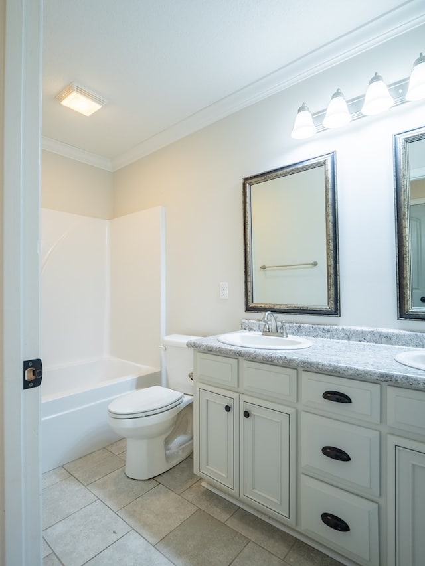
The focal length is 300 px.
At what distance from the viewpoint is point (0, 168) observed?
73 cm

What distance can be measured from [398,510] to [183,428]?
1443 millimetres

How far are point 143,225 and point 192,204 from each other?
1.98ft

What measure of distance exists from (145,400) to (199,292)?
887mm

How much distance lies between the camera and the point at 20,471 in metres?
0.74

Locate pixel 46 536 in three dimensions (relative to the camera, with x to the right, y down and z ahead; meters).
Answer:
(-0.76, 1.16, 1.36)

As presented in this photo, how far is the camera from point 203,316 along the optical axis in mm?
2326

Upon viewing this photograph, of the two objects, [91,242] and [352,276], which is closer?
[352,276]

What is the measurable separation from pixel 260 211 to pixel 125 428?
157 cm

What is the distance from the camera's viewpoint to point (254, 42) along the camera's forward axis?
163cm

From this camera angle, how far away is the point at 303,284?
1.78 m

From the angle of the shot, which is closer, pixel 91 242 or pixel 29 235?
pixel 29 235

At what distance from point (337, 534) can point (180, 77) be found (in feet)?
8.28

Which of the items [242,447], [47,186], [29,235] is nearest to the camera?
[29,235]

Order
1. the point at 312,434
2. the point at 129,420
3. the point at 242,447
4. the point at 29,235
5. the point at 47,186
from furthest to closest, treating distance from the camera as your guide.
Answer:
the point at 47,186 > the point at 129,420 > the point at 242,447 > the point at 312,434 > the point at 29,235

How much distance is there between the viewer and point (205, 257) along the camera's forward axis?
91.0 inches

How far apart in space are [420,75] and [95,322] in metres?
3.03

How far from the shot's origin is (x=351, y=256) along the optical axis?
5.27ft

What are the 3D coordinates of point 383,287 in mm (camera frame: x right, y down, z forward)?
(868, 24, 1499)

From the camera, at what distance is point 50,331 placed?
2682mm

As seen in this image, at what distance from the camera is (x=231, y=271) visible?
214cm

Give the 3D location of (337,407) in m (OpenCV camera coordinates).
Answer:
(0.48, 0.48, 1.13)

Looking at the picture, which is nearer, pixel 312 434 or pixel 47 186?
pixel 312 434
